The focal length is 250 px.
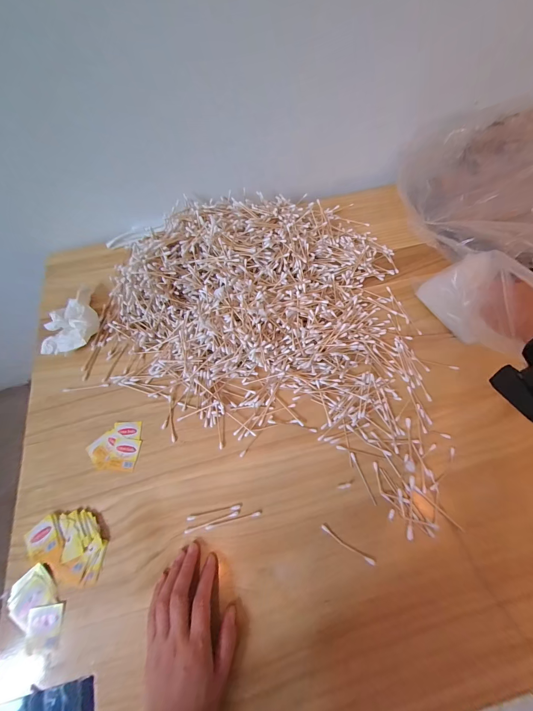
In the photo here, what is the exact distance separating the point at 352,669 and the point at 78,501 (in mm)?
386

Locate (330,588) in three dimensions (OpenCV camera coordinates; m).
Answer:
(0.077, 0.281, 0.308)

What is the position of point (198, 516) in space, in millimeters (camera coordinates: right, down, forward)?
(-91, 215, 341)

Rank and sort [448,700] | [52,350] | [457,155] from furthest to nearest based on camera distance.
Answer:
[457,155] → [52,350] → [448,700]

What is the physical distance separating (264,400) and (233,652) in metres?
0.282

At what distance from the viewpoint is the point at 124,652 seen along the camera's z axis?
29.1 centimetres

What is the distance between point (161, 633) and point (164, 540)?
8.4 centimetres

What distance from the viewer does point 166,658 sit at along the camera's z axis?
0.854 ft

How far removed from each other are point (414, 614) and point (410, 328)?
0.381 metres

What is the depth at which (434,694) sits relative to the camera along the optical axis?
0.889 feet

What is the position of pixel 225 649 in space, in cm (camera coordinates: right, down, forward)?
(-4.4, 31.7, 27.5)

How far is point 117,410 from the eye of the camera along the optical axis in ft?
1.351

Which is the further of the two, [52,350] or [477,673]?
[52,350]

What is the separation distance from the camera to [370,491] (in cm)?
34.2

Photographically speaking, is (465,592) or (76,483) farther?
(76,483)

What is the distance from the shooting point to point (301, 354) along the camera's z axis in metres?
0.409

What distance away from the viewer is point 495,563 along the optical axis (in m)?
0.316

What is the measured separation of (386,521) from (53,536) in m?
0.431

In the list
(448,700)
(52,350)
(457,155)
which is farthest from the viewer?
(457,155)

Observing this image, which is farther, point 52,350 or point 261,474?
point 52,350

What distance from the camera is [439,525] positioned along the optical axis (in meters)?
0.325

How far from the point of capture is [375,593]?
0.992ft

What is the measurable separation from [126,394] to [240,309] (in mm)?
232
